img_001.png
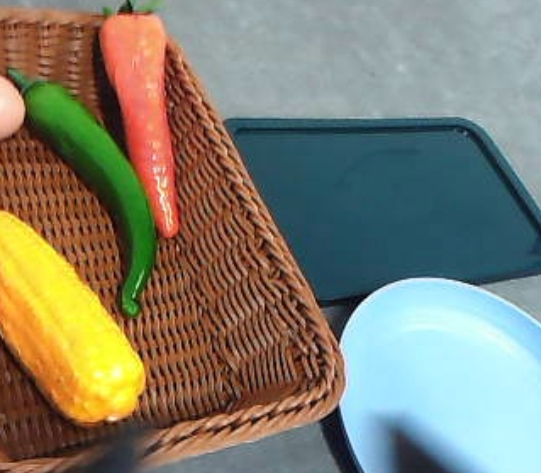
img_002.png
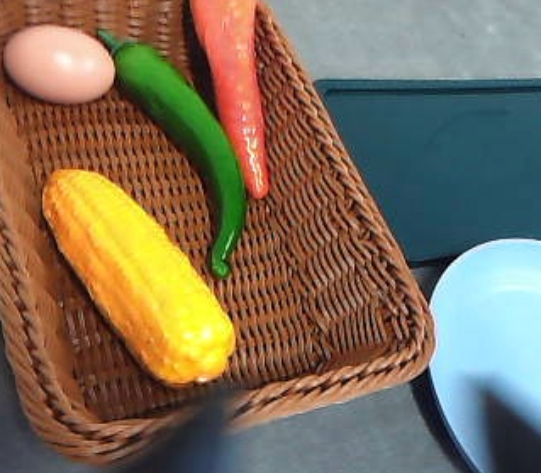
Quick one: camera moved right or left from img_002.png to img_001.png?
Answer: right
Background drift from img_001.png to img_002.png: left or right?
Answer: right
